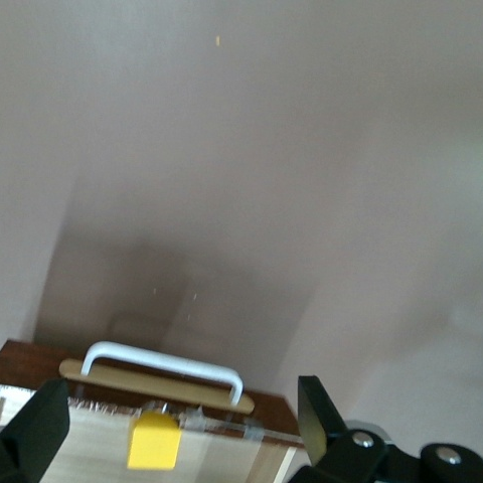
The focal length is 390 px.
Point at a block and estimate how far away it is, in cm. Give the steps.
Position in the image: (154, 443)
Edges: (129, 439), (179, 444)
Apparent size = sqrt((179 - 129)^2 + (444 - 439)^2) = 50 px
Actual size ≈ 5.0 cm
Distance = focal length * actual size / apparent size = 390 * 5.0 / 50 = 39.0 cm
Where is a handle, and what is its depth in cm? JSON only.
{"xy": [162, 364], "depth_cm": 38.4}
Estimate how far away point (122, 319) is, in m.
0.516
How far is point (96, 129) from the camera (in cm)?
43.9
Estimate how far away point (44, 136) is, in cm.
43.3
